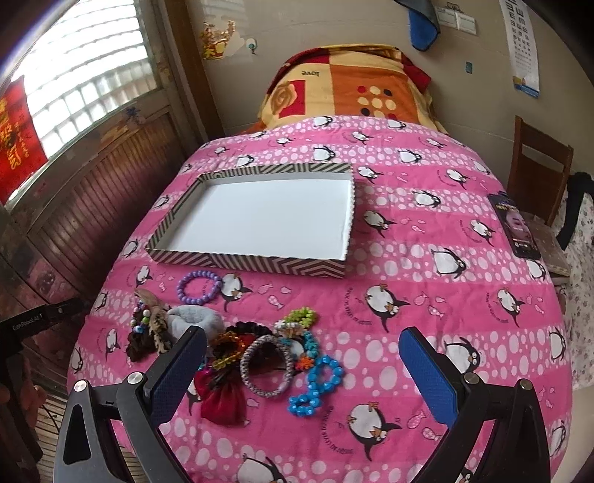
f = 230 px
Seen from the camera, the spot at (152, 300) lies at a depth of 27.1 centimetres.
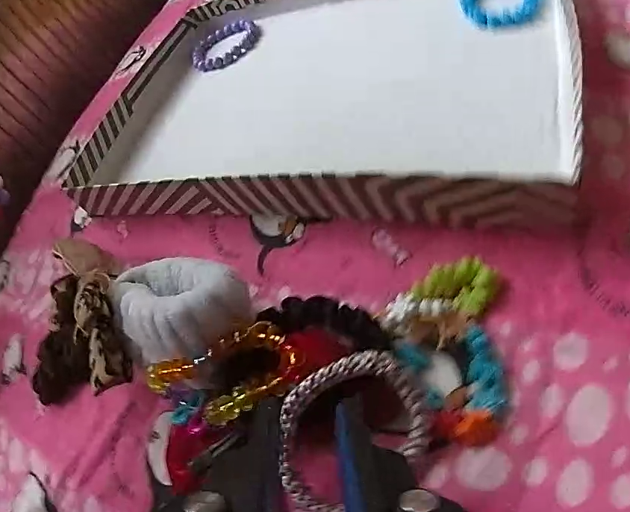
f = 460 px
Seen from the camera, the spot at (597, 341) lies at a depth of 14.6 centimetres.
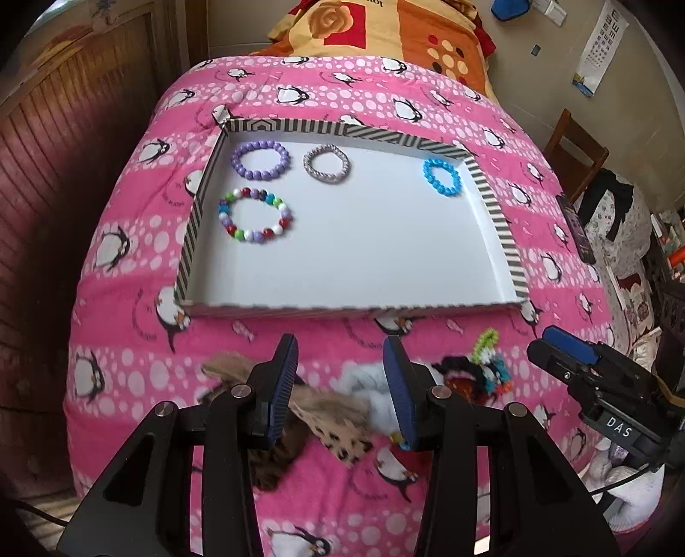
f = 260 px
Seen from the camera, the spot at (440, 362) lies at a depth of 22.0 centimetres.
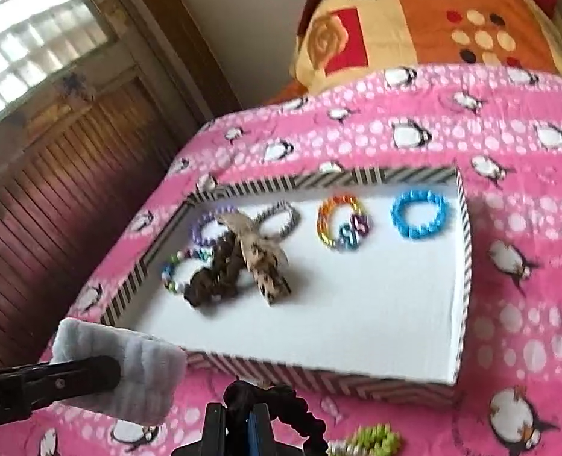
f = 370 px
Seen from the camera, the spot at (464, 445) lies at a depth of 17.7 centimetres.
